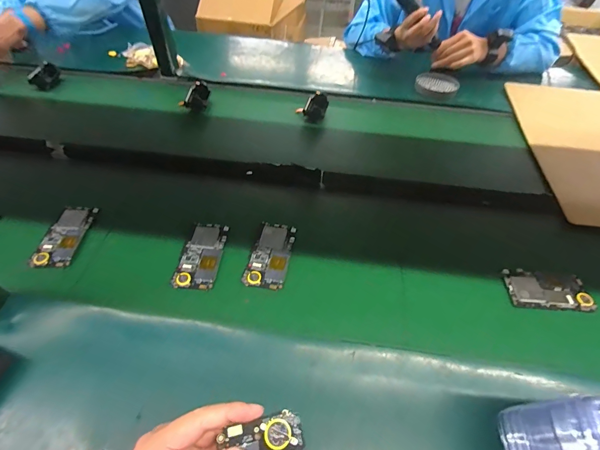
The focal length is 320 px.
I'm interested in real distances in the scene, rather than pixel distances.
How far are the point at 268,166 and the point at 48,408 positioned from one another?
0.490m

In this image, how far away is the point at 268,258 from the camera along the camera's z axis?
52.2 centimetres

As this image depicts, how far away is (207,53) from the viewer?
1055 mm

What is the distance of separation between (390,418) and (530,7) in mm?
1156

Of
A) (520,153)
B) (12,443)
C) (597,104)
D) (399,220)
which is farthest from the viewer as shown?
(597,104)

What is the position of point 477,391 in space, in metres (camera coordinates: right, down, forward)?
(0.219, 0.205, 0.395)

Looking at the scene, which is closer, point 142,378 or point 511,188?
point 142,378

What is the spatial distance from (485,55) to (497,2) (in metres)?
0.199

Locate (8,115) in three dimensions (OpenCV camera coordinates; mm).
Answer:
(-811, -304, 892)

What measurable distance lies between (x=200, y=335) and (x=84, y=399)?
0.148m

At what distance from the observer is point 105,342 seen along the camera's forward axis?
1.378 feet

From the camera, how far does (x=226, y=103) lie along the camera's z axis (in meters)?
0.799

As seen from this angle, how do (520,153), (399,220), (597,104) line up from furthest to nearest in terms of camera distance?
(597,104), (520,153), (399,220)

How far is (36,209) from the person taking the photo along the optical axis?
729 mm

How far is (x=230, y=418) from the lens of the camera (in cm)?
24.9

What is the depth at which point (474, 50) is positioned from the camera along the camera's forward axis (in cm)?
85.6

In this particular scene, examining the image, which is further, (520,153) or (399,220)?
(520,153)

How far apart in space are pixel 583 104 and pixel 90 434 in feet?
4.089

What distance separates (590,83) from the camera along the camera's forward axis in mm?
988

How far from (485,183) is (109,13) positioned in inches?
49.32

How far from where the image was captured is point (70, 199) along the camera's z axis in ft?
2.321

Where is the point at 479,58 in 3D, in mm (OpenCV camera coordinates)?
(503, -467, 898)

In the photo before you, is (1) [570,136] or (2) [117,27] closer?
(1) [570,136]
